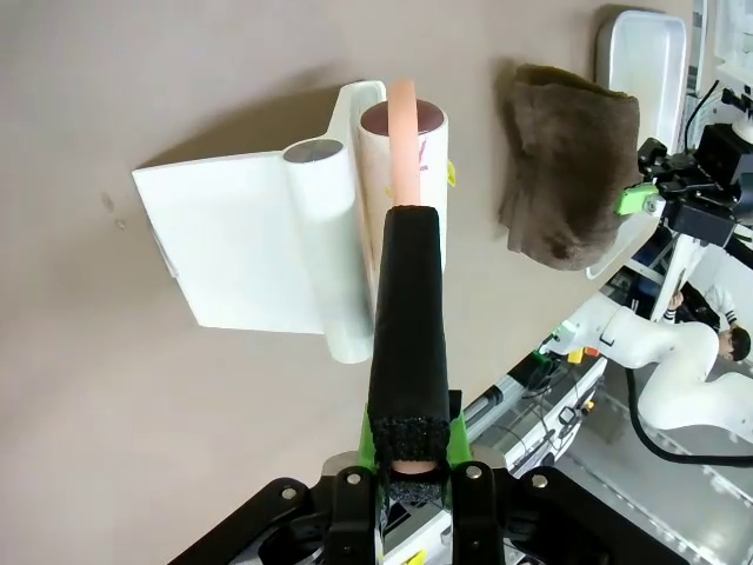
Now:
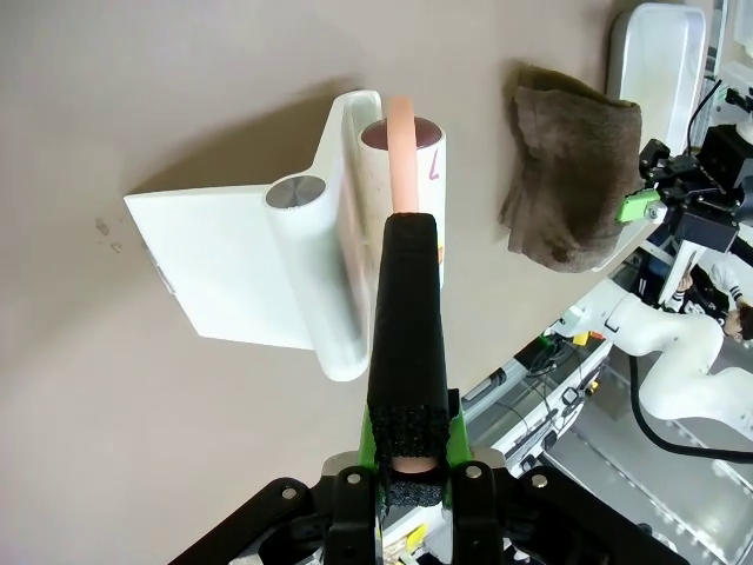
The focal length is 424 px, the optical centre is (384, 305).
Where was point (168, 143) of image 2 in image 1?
[179, 120]
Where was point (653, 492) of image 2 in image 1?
[653, 512]
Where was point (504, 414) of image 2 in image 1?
[502, 437]
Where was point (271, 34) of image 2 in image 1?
[282, 22]
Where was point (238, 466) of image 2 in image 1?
[236, 477]
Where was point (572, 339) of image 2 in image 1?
[567, 357]
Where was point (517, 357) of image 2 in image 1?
[512, 374]
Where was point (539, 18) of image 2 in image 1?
[529, 22]
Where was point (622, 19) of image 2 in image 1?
[607, 26]
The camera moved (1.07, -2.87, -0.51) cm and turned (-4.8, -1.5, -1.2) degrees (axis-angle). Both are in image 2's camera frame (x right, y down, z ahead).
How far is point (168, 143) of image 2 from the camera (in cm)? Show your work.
Same point in image 1: (179, 120)
Lens distortion: too large to triangulate
Depth ≈ 17.6 cm
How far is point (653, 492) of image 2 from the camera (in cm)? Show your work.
Same point in image 1: (653, 512)
Lens distortion: too large to triangulate
Depth ≈ 235.1 cm
